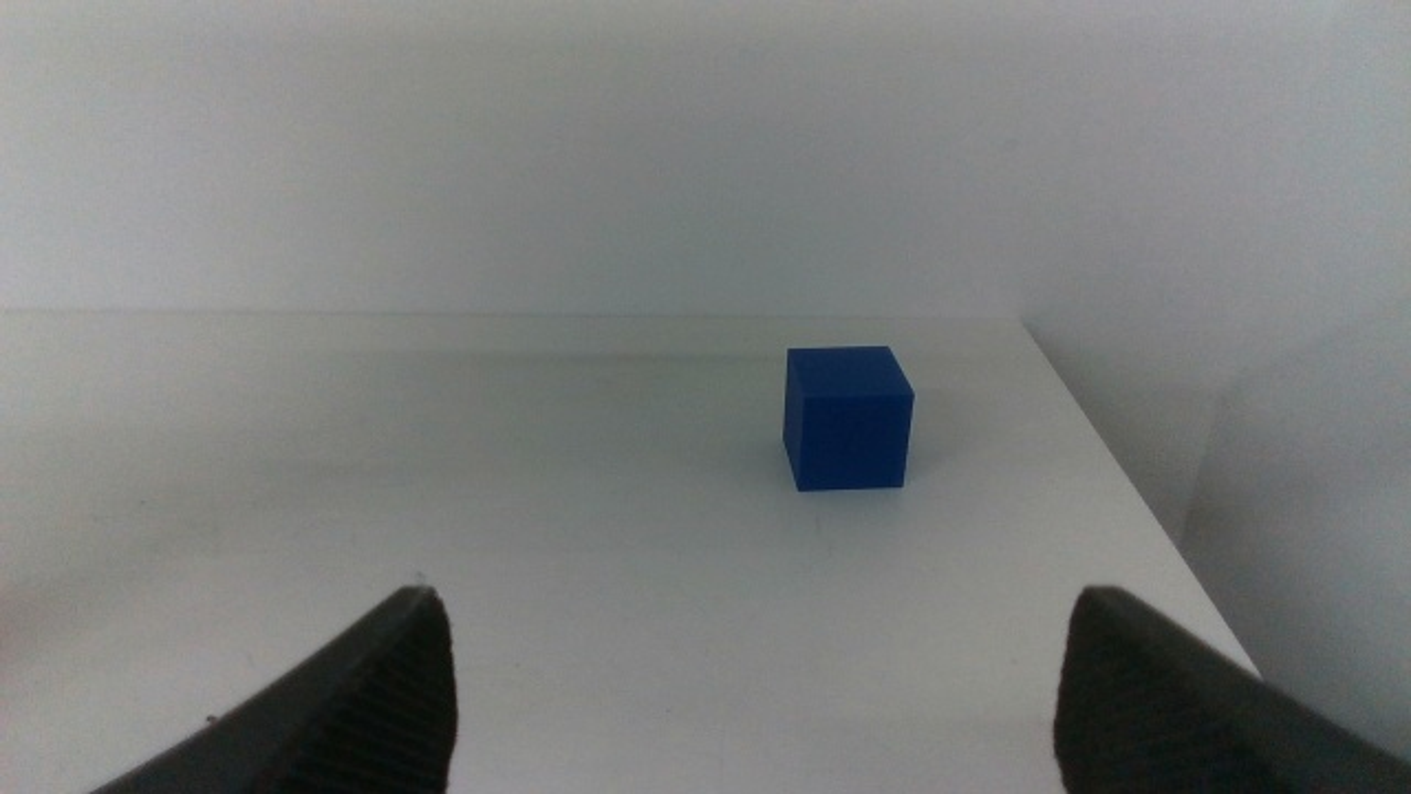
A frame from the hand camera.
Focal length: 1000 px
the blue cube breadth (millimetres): 57
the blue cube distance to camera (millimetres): 448
